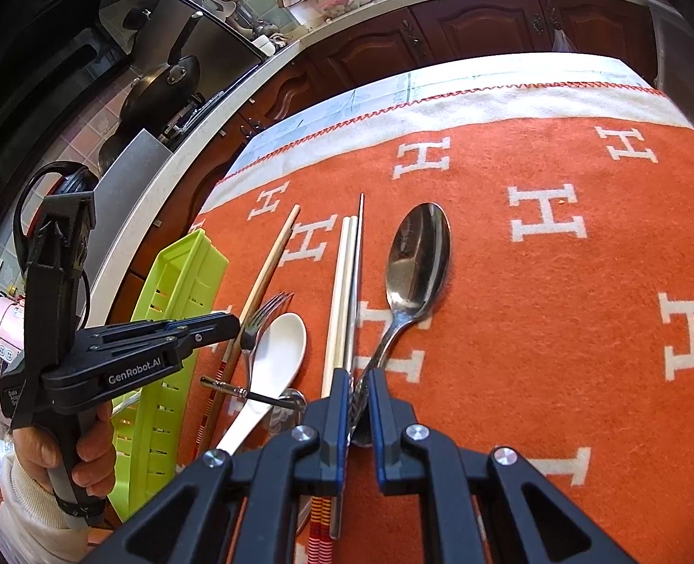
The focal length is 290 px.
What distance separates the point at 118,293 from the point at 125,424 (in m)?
0.22

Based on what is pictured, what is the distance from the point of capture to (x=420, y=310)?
0.460 feet

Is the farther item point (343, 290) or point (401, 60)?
point (401, 60)

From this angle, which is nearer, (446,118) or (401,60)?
(446,118)

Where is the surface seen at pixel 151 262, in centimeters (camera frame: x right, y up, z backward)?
(-32.9, 3.8, -40.6)

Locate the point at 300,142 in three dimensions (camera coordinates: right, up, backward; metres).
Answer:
(-0.062, 0.184, -0.346)

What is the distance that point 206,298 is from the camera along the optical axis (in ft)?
0.83

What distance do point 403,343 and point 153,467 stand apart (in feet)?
0.76

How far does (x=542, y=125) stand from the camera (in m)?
0.17

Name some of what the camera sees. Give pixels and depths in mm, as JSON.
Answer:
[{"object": "small metal teaspoon", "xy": [243, 392], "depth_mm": 165}, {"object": "metal chopstick", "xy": [358, 268], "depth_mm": 182}]

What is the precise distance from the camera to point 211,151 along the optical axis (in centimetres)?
49.2

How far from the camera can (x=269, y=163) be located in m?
0.36

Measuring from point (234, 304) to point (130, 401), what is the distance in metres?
0.18

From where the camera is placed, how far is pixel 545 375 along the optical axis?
0.328 ft

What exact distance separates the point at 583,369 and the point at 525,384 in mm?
29

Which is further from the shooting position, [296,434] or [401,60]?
[401,60]

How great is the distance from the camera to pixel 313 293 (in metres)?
0.20

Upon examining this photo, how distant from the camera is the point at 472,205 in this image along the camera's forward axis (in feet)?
0.54
